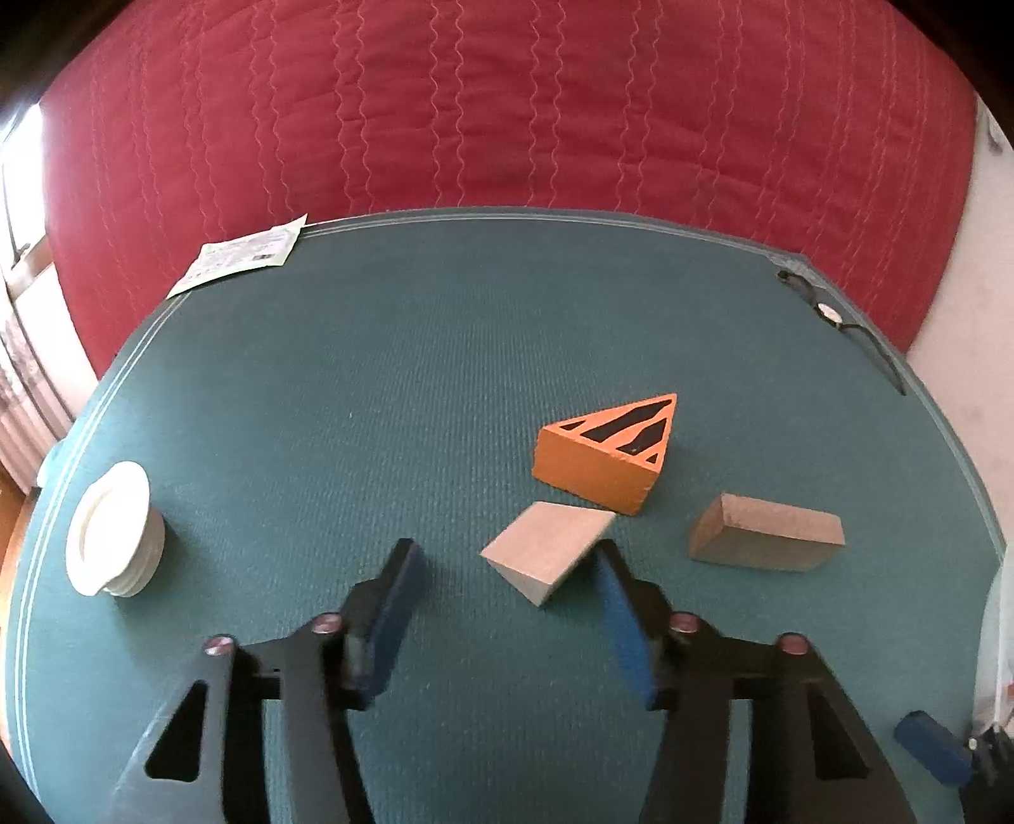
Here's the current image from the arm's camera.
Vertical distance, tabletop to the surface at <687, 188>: 46 millimetres
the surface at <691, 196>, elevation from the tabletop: 37 millimetres
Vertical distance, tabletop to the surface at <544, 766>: 0 millimetres
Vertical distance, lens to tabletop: 124 millimetres
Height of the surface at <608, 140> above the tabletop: 84 millimetres
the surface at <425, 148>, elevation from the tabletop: 67 millimetres
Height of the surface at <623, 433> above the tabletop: 30 millimetres
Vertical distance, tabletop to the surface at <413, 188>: 23 millimetres
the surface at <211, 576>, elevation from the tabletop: 0 millimetres
